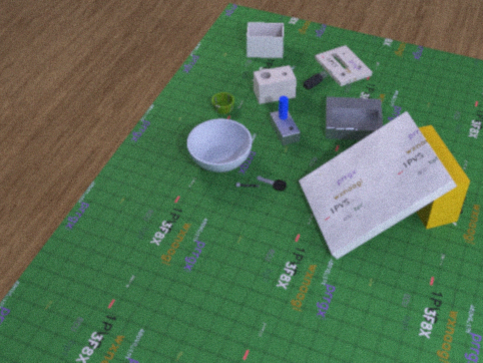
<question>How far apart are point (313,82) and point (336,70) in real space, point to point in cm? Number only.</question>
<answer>6.2</answer>
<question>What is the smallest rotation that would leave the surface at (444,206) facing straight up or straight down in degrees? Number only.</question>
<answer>90</answer>
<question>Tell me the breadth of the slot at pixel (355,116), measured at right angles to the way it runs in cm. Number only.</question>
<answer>4.1</answer>
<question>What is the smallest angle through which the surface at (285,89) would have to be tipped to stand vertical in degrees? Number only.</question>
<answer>0</answer>
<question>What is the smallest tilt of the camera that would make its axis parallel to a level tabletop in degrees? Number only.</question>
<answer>49</answer>
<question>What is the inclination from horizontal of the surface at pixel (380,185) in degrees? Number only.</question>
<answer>32</answer>
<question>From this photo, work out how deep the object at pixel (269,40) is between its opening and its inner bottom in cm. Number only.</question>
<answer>4.8</answer>
